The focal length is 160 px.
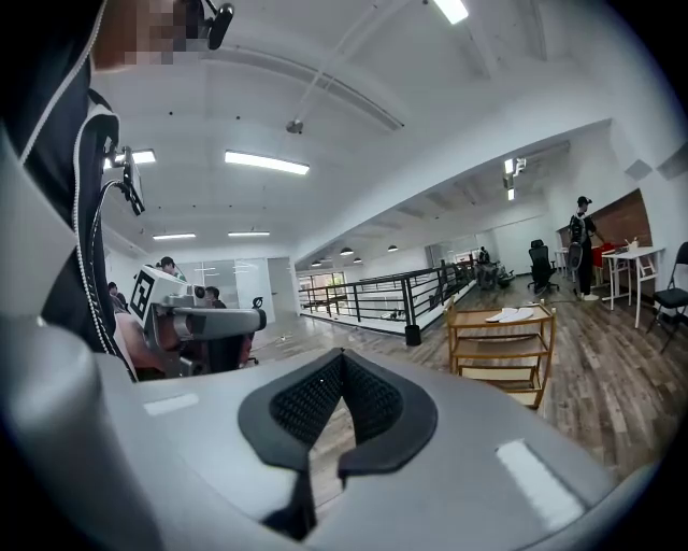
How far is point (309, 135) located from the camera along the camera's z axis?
7.588ft

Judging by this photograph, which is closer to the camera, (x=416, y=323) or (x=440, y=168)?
(x=440, y=168)

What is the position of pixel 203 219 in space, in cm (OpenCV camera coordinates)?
(-437.0, -149.8, 394.9)

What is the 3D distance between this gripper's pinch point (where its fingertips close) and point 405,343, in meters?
2.517

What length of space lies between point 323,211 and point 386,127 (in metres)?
2.738

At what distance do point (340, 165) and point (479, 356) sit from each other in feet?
12.615

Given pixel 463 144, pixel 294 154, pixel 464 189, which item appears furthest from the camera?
pixel 464 189

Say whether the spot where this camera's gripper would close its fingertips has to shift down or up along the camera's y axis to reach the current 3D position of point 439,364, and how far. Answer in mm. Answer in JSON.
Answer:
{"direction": "down", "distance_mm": 993}

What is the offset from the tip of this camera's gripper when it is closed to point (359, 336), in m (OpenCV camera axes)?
(0.284, 1.236, 2.766)

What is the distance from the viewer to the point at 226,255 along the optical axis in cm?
466.1

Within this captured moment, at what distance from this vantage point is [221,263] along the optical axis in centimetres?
460.3

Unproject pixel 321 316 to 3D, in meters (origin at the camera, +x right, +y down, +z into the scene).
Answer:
(-0.692, 1.502, 4.741)

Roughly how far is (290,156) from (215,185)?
2.017 m

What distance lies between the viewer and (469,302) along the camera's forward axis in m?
3.388

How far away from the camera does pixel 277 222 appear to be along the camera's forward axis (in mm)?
5584

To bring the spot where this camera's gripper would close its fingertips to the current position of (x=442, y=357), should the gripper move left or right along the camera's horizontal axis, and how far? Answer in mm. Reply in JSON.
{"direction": "right", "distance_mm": 1133}

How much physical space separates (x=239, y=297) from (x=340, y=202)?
14.287ft

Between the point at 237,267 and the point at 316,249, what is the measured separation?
9.328 ft

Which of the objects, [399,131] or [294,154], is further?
[294,154]

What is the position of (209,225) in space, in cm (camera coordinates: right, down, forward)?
(-446.4, -137.9, 430.4)

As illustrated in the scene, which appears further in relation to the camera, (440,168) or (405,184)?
(405,184)

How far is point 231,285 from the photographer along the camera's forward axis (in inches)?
184.60

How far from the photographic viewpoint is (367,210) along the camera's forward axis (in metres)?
3.022

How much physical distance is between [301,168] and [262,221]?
3.802 metres

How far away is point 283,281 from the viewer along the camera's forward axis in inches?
223.82

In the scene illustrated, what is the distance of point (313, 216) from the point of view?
4.974 meters

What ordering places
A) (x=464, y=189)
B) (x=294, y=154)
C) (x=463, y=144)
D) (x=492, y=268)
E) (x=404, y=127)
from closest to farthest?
(x=463, y=144), (x=404, y=127), (x=294, y=154), (x=492, y=268), (x=464, y=189)
